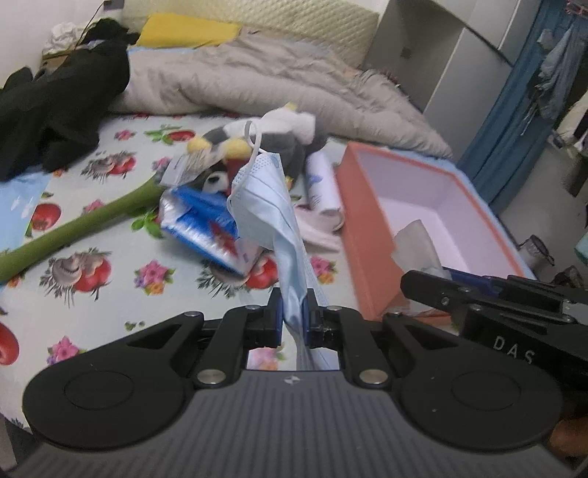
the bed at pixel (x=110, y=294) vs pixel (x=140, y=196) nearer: bed at pixel (x=110, y=294)
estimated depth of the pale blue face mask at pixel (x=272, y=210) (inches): 6.5
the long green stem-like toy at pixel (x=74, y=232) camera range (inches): 12.8
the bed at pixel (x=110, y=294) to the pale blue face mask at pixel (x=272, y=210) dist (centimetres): 28.6
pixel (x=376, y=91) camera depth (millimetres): 1144
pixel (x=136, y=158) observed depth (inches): 19.7
